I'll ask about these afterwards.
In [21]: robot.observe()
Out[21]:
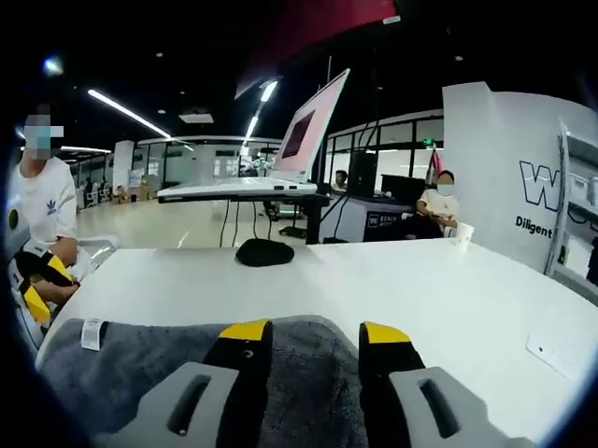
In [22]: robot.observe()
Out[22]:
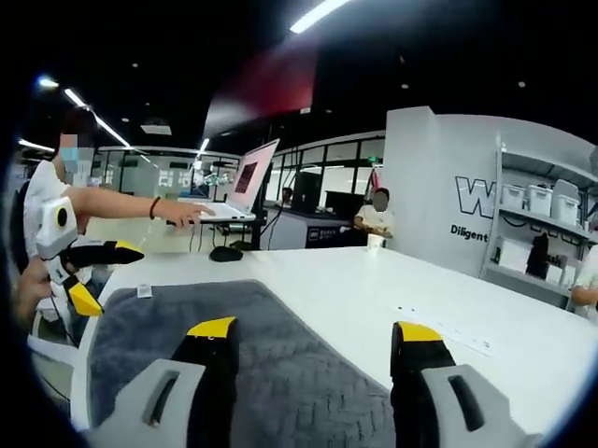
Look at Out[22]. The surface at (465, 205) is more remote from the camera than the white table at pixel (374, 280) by 134.9 cm.
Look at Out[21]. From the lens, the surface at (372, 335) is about 8.6 cm away.
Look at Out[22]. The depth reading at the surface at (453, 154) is 194.2 cm.
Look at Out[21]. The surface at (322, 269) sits 32.8 cm from the camera.
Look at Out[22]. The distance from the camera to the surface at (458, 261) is 197.3 cm.
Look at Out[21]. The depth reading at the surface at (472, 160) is 161.8 cm.
